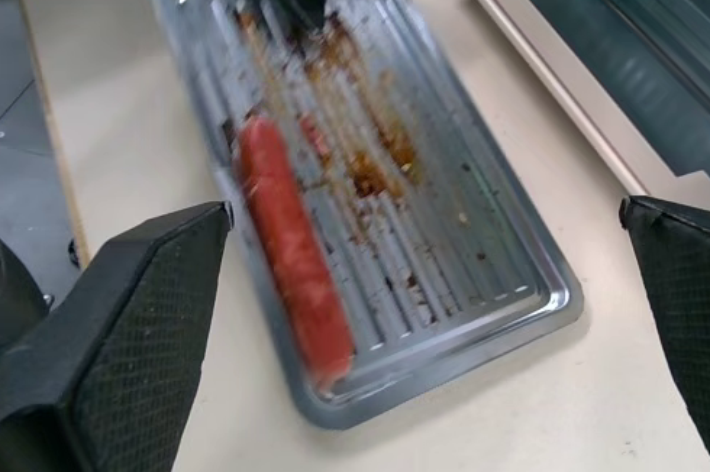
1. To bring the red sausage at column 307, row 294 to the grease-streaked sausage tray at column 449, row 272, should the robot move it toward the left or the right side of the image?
Right
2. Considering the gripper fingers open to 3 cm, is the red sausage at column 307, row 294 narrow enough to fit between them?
Yep
